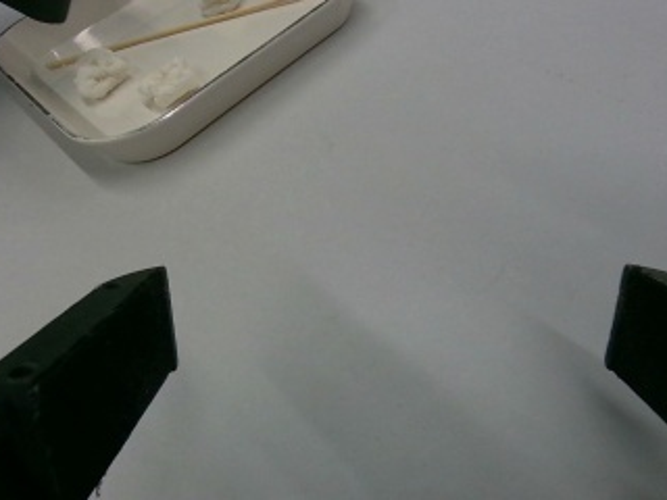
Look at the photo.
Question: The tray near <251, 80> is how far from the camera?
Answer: 18.6 centimetres, roughly.

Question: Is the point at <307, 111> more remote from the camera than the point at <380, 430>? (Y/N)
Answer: Y.

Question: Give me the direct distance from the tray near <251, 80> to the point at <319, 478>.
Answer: Straight line: 15.0 centimetres.

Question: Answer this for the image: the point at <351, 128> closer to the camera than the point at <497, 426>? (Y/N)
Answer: N.

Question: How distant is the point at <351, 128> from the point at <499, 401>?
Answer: roughly 10.9 centimetres

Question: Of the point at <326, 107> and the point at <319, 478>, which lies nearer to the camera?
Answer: That would be the point at <319, 478>.

